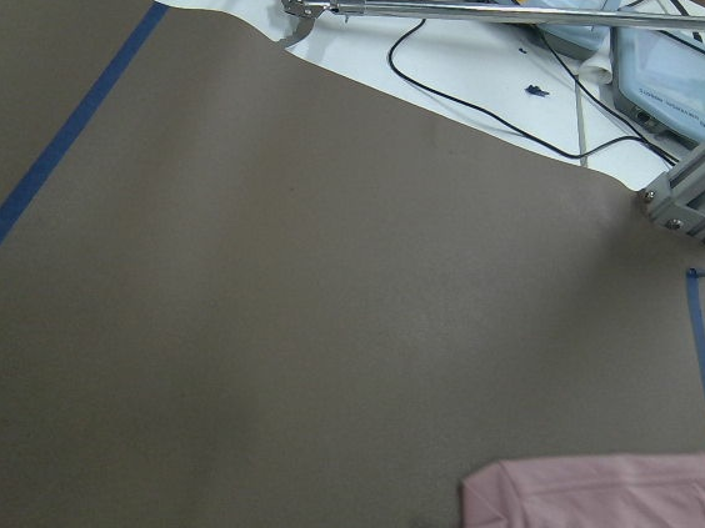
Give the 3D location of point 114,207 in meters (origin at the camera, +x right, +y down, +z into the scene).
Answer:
(-0.119, -0.028, 0.288)

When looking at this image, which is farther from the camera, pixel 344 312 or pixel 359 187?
pixel 359 187

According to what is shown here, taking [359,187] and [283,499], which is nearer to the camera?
[283,499]

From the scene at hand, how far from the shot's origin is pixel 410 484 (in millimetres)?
261

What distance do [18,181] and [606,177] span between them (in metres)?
0.385

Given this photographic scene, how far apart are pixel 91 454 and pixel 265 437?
0.228 feet

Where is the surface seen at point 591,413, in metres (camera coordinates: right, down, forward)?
(0.128, 0.081, 0.315)

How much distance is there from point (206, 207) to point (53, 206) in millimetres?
73

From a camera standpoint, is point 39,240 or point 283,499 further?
point 39,240

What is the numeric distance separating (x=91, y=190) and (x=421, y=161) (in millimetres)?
202

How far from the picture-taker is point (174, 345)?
26.0cm

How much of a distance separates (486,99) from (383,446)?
0.471 metres

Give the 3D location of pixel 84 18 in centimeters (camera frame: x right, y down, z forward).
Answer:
(-16.5, -15.2, 35.3)

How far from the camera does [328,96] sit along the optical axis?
15.26 inches

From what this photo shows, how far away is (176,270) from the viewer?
0.281 meters

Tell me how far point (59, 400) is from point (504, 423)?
0.674 feet

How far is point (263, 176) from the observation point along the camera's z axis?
1.086 feet

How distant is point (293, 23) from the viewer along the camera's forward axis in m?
0.591

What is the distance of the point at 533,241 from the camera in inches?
14.78

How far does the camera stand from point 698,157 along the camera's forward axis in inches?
15.50

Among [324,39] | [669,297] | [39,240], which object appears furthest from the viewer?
[324,39]

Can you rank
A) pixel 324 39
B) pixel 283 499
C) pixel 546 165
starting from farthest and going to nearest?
pixel 324 39 → pixel 546 165 → pixel 283 499

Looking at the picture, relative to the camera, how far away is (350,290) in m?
0.309
